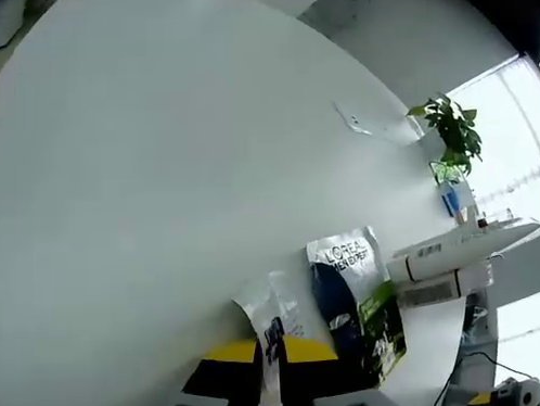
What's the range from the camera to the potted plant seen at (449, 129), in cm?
Roughly 76.3 cm from the viewpoint.
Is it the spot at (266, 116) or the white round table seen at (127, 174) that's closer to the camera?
The white round table seen at (127, 174) is closer to the camera.
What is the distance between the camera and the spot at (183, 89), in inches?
The depth is 6.5 in.
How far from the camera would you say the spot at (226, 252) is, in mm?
130 mm, roughly.
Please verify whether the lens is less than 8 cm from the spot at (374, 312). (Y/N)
N
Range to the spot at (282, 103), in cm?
24.3 cm.
